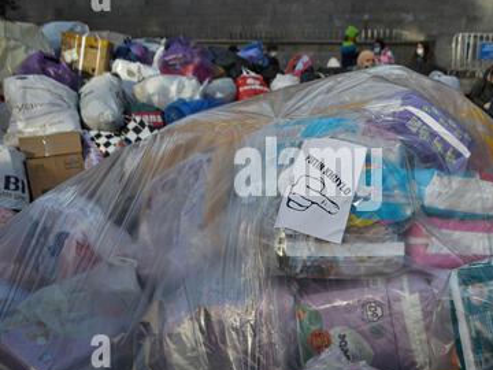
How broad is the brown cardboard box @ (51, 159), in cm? The brown cardboard box @ (51, 159): about 42 cm.
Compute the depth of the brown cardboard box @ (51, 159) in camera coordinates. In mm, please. About 4627 mm from the camera.
